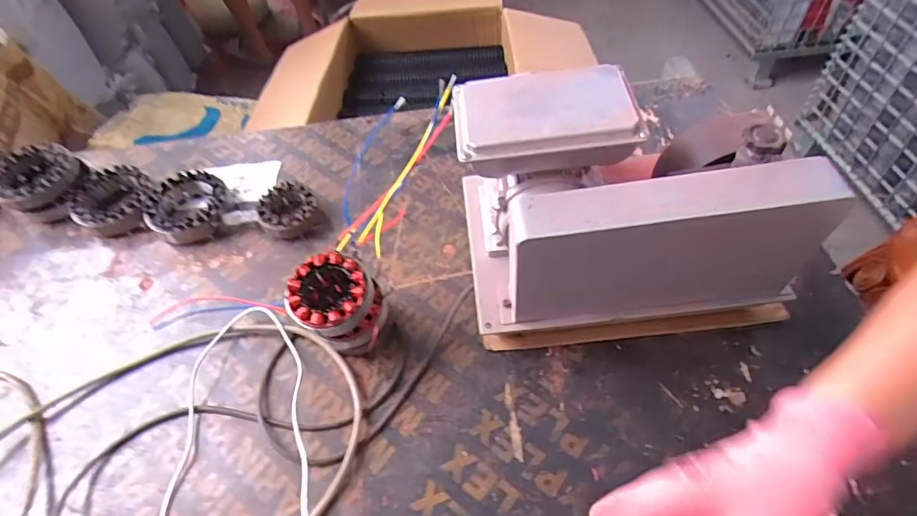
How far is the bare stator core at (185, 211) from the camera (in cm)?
73.4
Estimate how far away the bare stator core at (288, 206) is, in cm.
72.0
